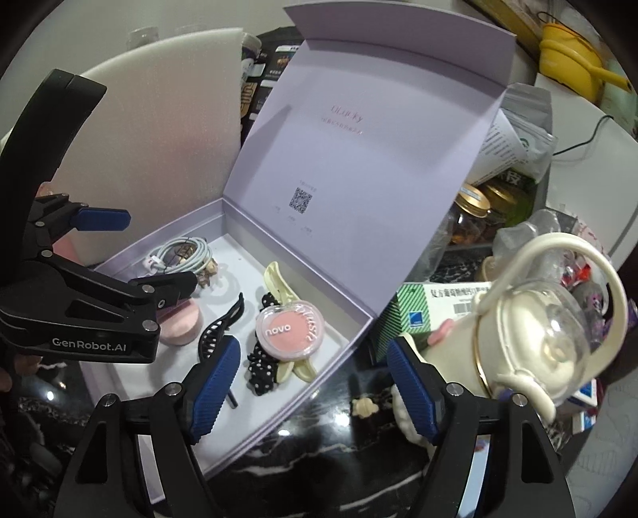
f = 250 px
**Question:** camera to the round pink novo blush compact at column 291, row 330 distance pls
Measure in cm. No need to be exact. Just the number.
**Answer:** 19

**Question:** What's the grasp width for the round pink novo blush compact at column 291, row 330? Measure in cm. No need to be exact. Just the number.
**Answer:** 5

